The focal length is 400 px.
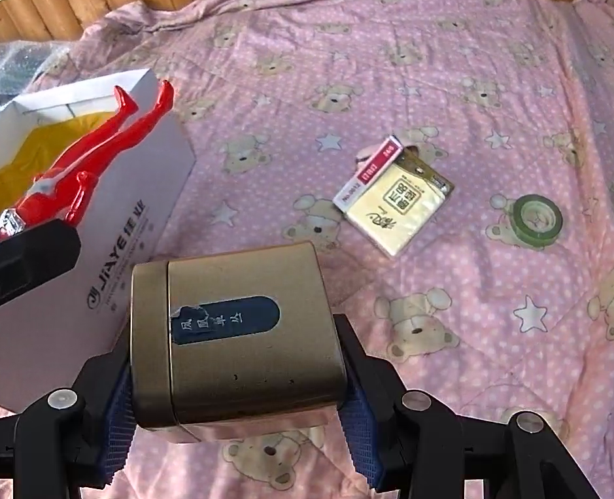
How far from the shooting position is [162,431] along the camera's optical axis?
3.60 inches

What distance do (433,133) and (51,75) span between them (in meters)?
0.650

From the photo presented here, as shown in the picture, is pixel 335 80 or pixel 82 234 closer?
pixel 82 234

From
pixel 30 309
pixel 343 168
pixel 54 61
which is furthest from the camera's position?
pixel 54 61

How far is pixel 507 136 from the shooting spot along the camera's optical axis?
0.370 meters

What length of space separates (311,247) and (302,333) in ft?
0.083

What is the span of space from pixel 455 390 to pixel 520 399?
4.9 cm

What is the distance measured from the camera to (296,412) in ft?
0.306

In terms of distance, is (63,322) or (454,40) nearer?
(63,322)

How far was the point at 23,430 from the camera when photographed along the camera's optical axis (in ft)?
0.196

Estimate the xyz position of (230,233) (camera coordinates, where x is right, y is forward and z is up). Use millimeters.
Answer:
(-68, 354, 14)

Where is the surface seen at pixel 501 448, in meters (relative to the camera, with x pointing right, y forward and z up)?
(0.044, 0.073, -0.043)

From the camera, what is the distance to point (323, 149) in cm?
39.9

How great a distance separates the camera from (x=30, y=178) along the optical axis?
0.418 metres

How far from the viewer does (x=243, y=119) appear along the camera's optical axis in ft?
1.491

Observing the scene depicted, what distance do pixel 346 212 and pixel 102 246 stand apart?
0.195m

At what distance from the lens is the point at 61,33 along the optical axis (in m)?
0.681

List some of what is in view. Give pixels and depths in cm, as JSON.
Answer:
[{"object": "gold tin", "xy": [235, 340], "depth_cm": 9.5}, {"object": "yellow pack", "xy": [395, 199], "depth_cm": 30.6}, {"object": "green tape roll", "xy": [535, 219], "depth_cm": 30.4}]
